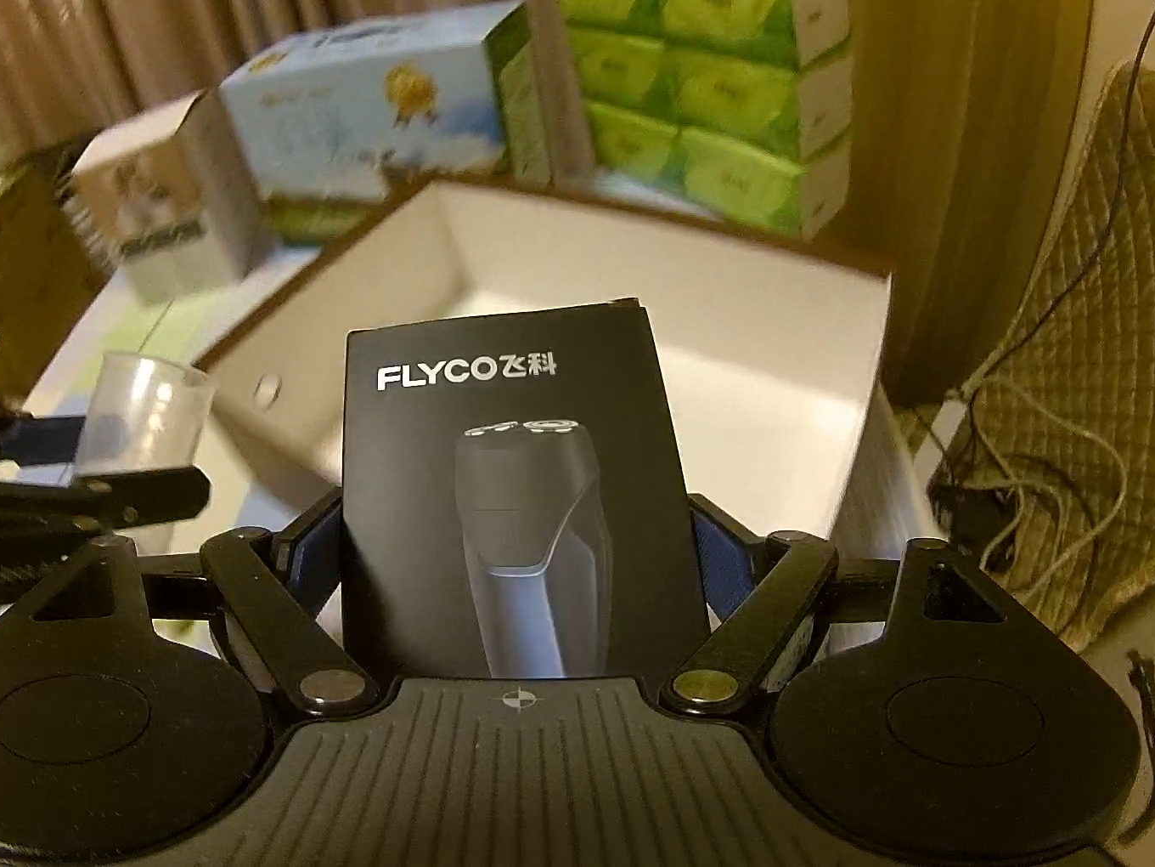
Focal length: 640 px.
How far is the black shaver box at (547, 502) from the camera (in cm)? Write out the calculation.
True size: about 6.8 cm
Endpoints: (345, 517), (684, 493)
Size in the image = sqrt((684 - 345)^2 + (517 - 493)^2) = 340 px
Distance from the camera = focal length * true size / size in the image = 640 * 6.8 / 340 = 12.8 cm
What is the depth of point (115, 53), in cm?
124.6
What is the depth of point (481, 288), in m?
0.53
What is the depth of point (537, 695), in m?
0.06
